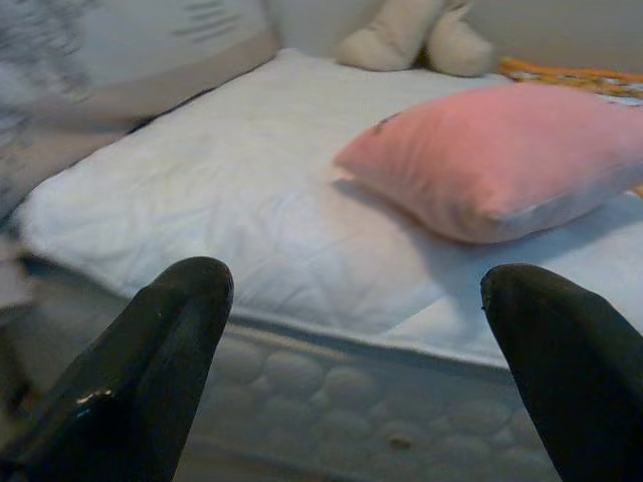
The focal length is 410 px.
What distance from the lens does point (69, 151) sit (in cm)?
57.4

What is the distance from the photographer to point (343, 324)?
434mm

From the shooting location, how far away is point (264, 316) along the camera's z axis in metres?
0.448

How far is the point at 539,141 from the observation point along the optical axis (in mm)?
423

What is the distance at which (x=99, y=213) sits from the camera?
0.486m

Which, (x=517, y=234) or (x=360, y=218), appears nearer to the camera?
(x=517, y=234)

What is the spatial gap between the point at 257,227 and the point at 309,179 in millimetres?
138

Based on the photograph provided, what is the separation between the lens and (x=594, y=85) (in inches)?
48.58

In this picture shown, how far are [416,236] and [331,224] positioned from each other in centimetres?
10.2

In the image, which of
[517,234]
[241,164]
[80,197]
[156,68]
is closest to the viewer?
[517,234]

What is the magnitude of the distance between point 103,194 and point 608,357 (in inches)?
21.97

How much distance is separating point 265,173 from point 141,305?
0.537 meters

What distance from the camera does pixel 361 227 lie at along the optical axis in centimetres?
49.9

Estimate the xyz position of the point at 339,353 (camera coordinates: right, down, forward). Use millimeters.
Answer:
(14, 123, 445)

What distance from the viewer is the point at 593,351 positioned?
0.215 feet

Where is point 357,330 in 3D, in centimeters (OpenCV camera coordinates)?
(3.2, 9.4, 43.0)

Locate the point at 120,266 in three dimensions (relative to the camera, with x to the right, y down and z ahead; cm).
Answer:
(-22.8, 2.9, 45.4)

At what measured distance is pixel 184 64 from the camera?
84.7cm

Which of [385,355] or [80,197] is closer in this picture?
[385,355]

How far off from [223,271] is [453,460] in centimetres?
50.6

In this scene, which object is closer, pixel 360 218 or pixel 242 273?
pixel 242 273

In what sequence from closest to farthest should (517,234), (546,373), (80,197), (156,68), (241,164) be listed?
(546,373) → (517,234) → (80,197) → (241,164) → (156,68)

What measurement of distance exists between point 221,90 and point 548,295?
97.3 cm
